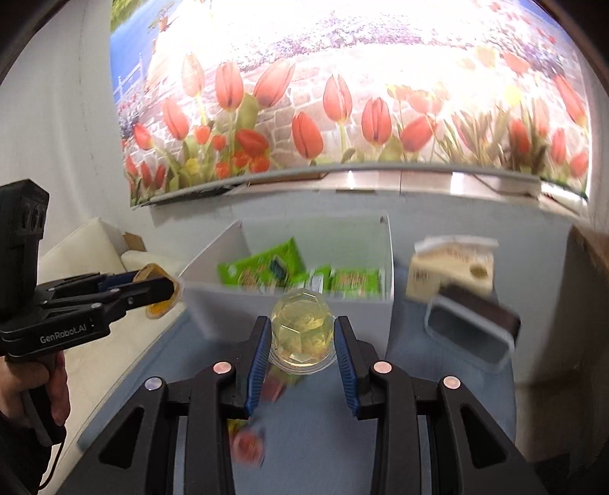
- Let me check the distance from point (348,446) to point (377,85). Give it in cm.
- 54.8 cm
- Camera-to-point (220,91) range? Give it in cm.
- 41.2 cm
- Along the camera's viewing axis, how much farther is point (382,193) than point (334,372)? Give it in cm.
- 17.7 cm
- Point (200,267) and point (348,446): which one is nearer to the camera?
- point (348,446)
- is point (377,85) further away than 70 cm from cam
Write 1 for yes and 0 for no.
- 0
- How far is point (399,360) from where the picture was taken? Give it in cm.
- 27.0 cm
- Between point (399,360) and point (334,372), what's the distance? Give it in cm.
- 8.8 cm
